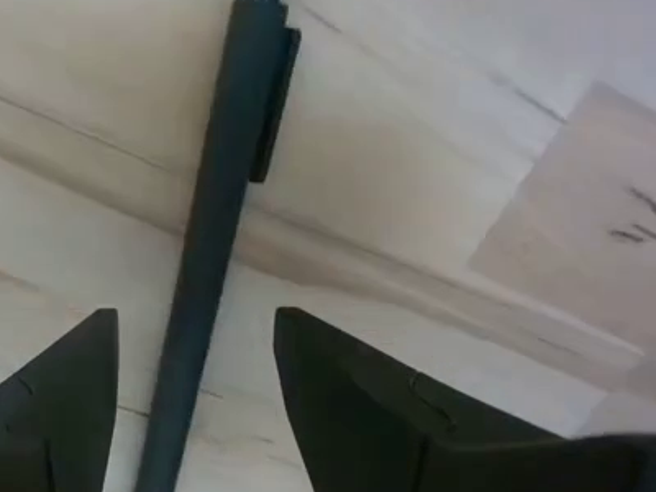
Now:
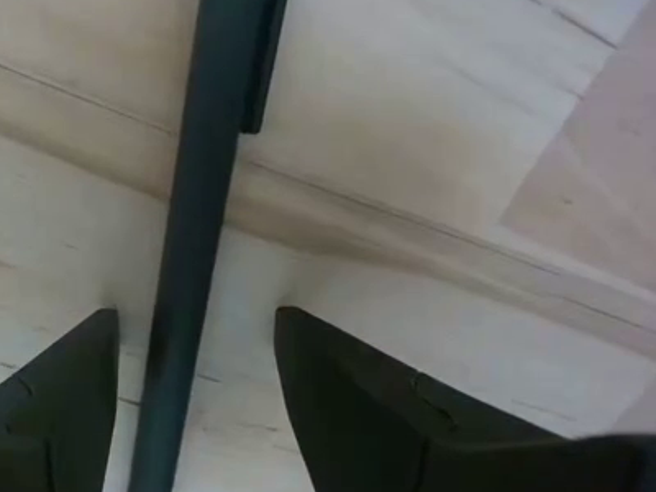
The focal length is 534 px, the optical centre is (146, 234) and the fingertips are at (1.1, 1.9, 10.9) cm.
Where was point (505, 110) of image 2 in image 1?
[474, 168]
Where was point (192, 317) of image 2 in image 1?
[201, 332]
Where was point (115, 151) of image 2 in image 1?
[140, 194]
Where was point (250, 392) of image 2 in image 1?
[250, 407]
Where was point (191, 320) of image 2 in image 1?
[199, 335]
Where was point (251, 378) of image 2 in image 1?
[252, 394]
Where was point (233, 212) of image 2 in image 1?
[240, 247]
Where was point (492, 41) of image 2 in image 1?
[463, 112]
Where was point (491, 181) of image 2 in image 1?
[461, 228]
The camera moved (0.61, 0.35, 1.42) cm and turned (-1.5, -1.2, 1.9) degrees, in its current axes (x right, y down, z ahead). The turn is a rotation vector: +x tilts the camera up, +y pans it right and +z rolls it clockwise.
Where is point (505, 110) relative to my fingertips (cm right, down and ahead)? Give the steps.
Match in image 1: (474, 168)
Lens distortion: small
With the camera's turn undone = (474, 168) rotated by (1.5, 1.2, -1.9) degrees = (488, 142)
Shift in y = 142 - 110 = 32 px
Pixels from centre = 142 - 234 = -92 px
Depth = (focal length · move down - pixels from centre · move ahead) / shift = (534 · 0.35 - (-92) · 1.42) / 32 = (186.9 - (-130.64)) / 32 = 317.54 / 32 = 9.9 cm
Right of the camera = (x - centre x) · depth / focal length = (505 - 146) · 9.9 / 534 = 6.7 cm
Down from the camera = (y - centre y) · depth / focal length = (110 - 234) · 9.9 / 534 = -2.3 cm
Offset = (right, down, depth) - fingertips = (6.7, -2.3, 9.9) - (1.1, 1.9, 10.9) = (5.6, -4.2, -1.0) cm
Between the fingers? no
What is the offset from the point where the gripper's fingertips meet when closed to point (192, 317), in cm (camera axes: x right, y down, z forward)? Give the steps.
Match in image 1: (201, 332)
Lens distortion: small
With the camera's turn undone = (201, 332) rotated by (1.5, 1.2, -1.9) degrees = (215, 316)
Shift in x = 215 - 192 = 23 px
Pixels from centre = 215 - 146 = 69 px
Depth = (focal length · move right - pixels from centre · move ahead) / shift = (534 · 0.61 - 69 · 1.42) / 23 = (325.74 - 97.98) / 23 = 227.76 / 23 = 9.9 cm
Right of the camera = (x - centre x) · depth / focal length = (192 - 146) · 9.9 / 534 = 0.9 cm
Down from the camera = (y - centre y) · depth / focal length = (317 - 234) · 9.9 / 534 = 1.5 cm
Offset = (right, down, depth) - fingertips = (0.9, 1.5, 9.9) - (1.1, 1.9, 10.9) = (-0.2, -0.4, -1.0) cm
Between the fingers? yes
